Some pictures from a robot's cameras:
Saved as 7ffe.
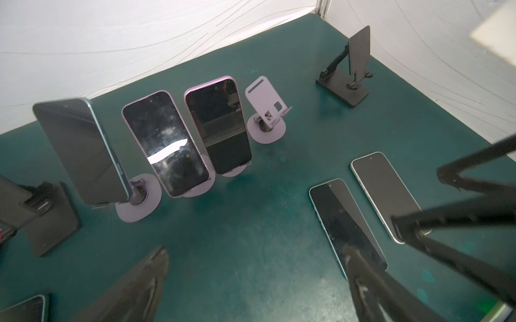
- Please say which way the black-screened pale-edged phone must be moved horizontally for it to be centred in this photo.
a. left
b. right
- b.
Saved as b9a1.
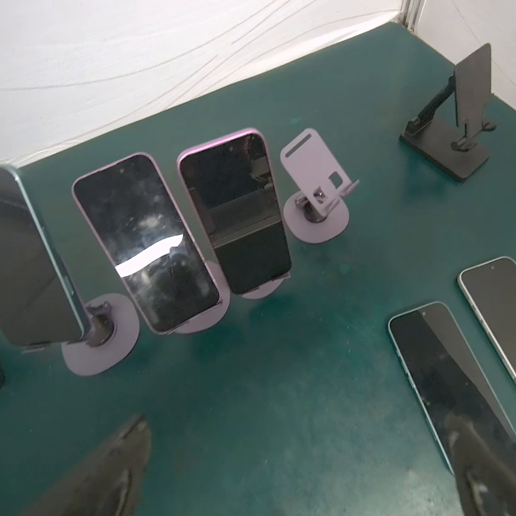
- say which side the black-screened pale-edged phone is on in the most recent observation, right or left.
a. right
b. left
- b.
